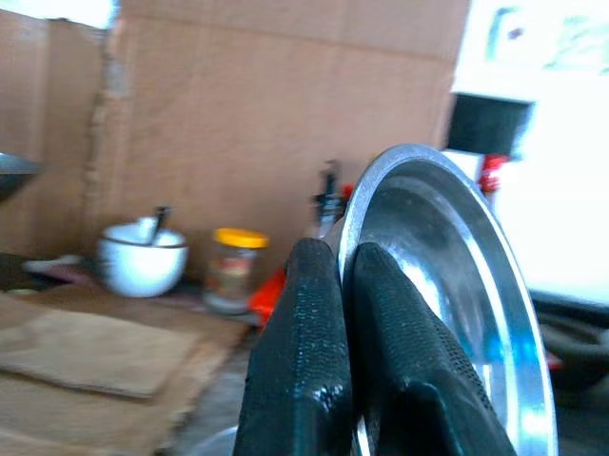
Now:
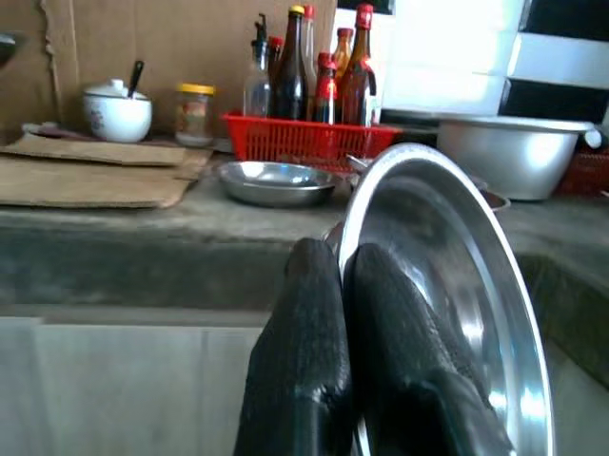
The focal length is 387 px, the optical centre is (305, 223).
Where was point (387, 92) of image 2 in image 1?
hidden
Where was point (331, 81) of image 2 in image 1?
hidden
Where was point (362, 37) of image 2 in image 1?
hidden
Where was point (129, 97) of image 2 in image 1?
[151, 245]
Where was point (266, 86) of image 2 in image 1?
hidden
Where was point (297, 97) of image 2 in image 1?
hidden
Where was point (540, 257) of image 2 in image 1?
out of view
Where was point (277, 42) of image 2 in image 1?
hidden
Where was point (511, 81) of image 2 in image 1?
out of view
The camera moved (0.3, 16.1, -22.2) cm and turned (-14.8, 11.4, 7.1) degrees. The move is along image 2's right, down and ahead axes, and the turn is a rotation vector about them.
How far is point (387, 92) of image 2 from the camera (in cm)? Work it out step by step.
Same point in image 1: hidden, so can't triangulate
Depth: about 85.9 cm
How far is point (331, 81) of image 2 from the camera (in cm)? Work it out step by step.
Same point in image 1: hidden, so can't triangulate
Depth: about 65.3 cm
